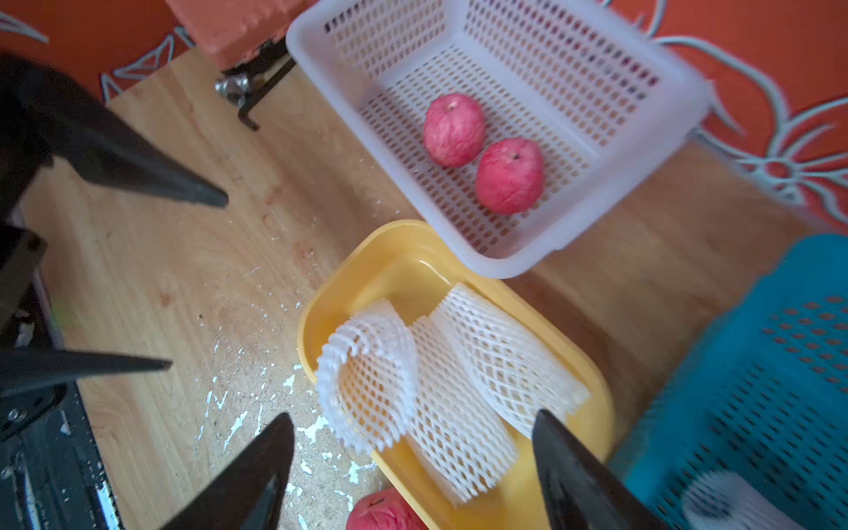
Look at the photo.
Query: Is my end effector aligned on the yellow tray at (402, 266) inside 1.2 inches? Format: JSON
Result: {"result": false}
Query: how much distance between gripper fingers and the white basket at (569, 80)
Report lengths in inches. Format: JSON
Result: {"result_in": 16.3}
Query: quick check: the blue basket at (749, 413) left or right of the tool tip
Format: JSON
Result: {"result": "right"}
Query: How far back from the lens is the blue basket at (749, 413), in inches? Format: JSON
Result: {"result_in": 10.4}
Query: How far in front of the tool tip does the yellow tray at (402, 266) sit along the gripper's axis, ignoring sideways offset, in inches? Format: JSON
Result: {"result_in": 9.2}
